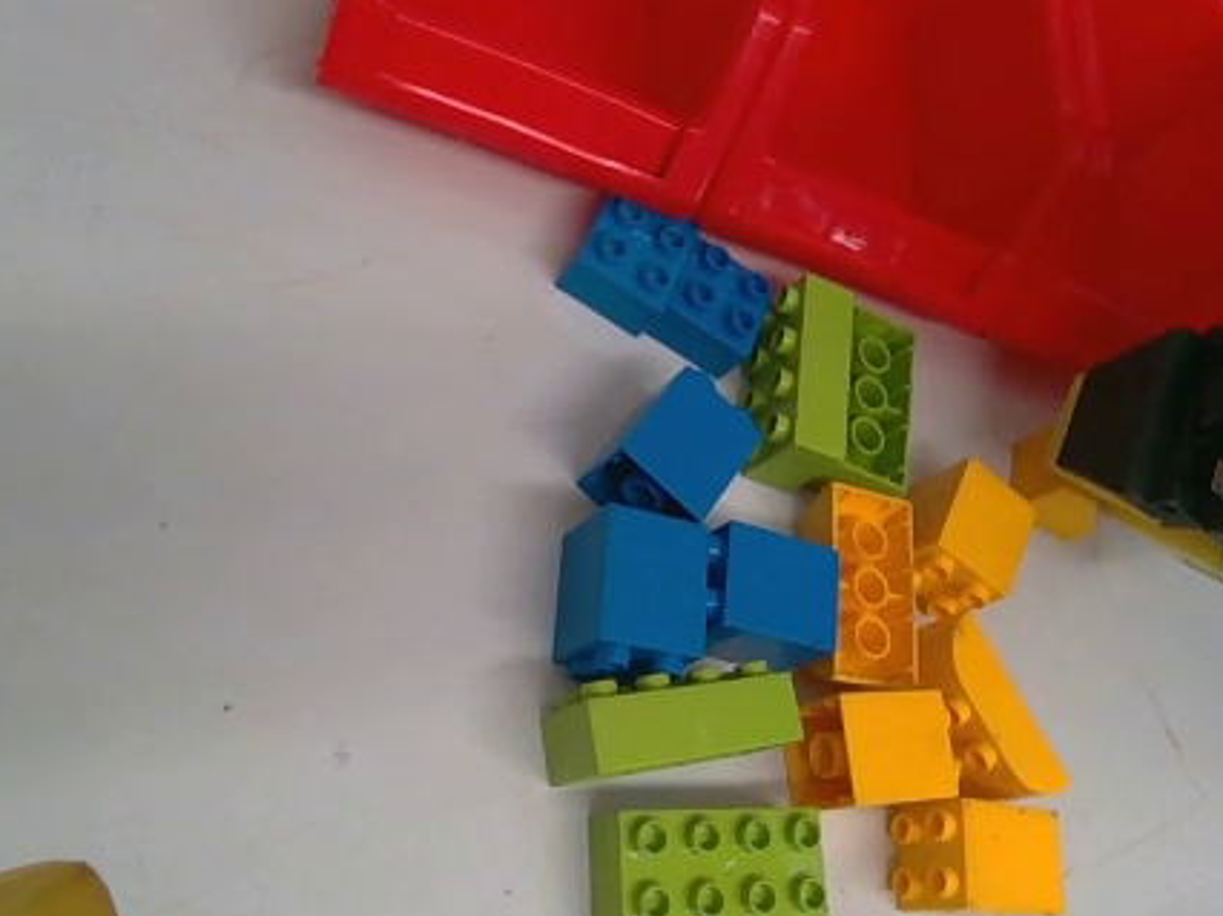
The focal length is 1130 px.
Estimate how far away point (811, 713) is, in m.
0.335
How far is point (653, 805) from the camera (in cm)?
31.5
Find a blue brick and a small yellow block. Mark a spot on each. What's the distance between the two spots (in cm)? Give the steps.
Blue brick: pixel (690, 443), depth ≈ 32.3 cm
Small yellow block: pixel (968, 857), depth ≈ 32.4 cm
Gap in the image plane ≈ 14.4 cm
Depth gap = 32.4 - 32.3 = 0.1 cm
Straight-line distance = √(gap in the image plane² + depth gap²) = √(14.4² + 0.1²) = 14.4 cm
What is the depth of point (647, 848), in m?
0.292
